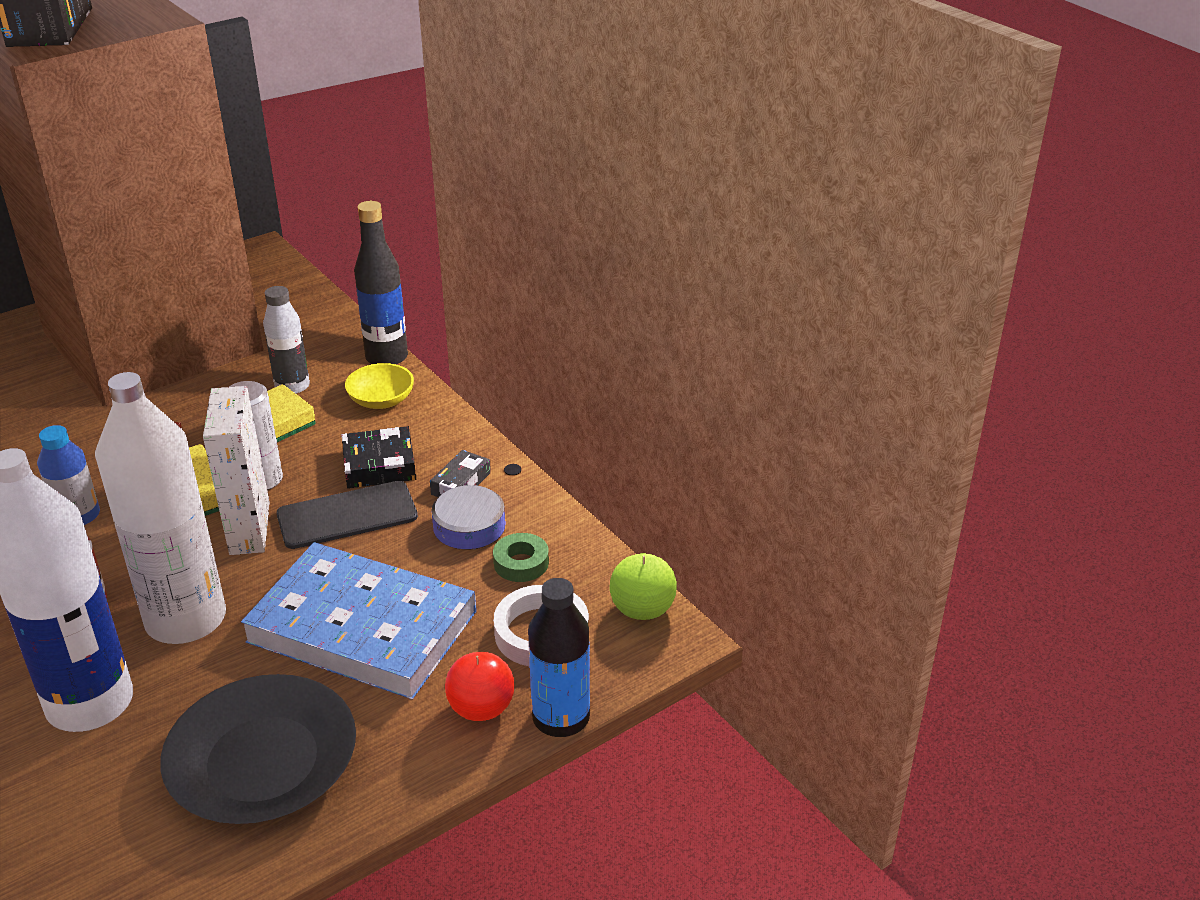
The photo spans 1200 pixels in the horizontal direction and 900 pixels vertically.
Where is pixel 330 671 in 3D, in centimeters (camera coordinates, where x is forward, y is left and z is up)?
(141.6, 28.3, -23.2)

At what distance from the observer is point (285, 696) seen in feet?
4.497

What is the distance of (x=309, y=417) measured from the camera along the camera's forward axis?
5.756 feet

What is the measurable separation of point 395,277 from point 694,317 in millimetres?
408

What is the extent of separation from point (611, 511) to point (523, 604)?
0.782 metres

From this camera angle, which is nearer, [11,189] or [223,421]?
[223,421]

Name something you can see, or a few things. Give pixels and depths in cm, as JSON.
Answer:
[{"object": "bottle", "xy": [379, 291], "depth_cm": 180.6}, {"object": "box", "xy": [237, 469], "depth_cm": 149.1}]

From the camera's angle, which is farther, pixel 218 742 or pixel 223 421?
pixel 223 421

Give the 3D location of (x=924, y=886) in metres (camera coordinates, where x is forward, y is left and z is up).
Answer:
(1.935, -0.465, -0.626)

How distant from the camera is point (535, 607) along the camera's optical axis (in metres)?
1.488

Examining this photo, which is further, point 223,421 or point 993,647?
point 993,647

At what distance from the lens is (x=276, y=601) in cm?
145.6

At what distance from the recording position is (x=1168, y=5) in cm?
455.9

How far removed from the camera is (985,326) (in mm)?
1407

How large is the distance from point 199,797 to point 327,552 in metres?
0.335

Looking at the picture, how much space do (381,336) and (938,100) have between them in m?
0.832

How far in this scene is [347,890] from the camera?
6.340 ft

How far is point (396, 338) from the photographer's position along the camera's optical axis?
185.9cm
